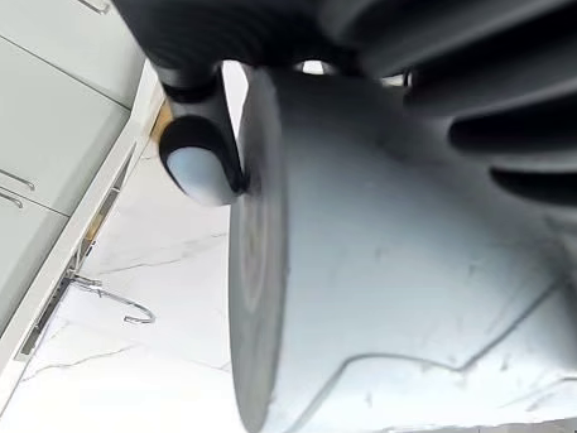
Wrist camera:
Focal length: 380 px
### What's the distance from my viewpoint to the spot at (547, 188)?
6.3 centimeters.

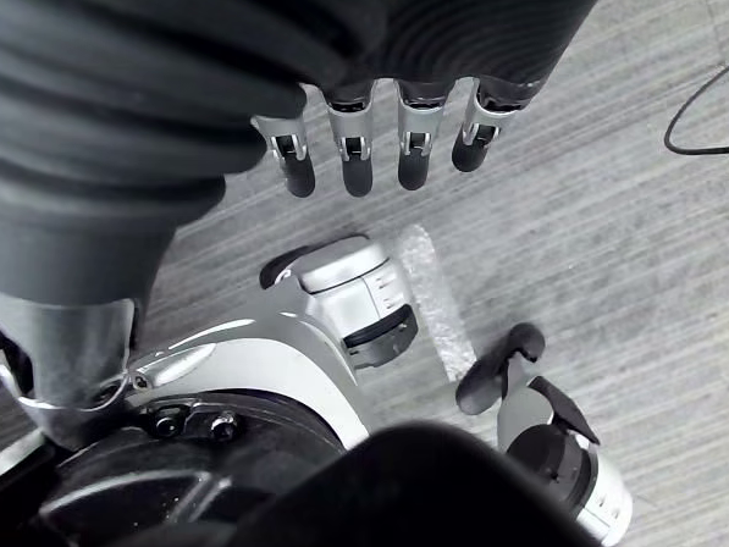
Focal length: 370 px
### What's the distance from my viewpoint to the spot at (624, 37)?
57.1 centimeters.

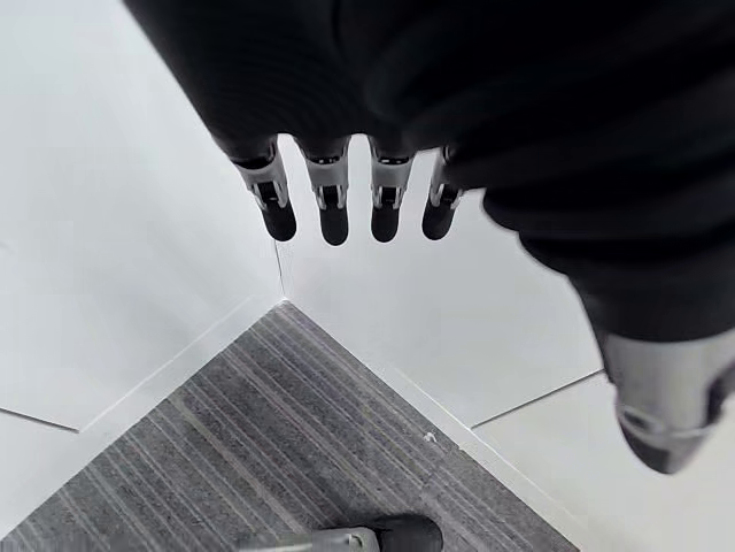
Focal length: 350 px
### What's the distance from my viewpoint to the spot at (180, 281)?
43.2 centimeters.

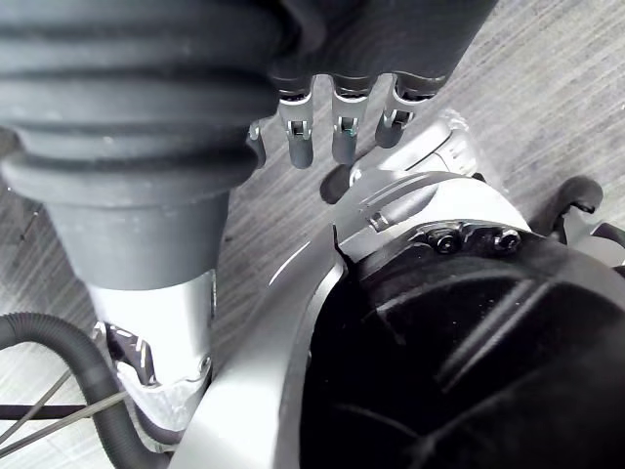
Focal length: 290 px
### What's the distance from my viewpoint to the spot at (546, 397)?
10.2 centimeters.

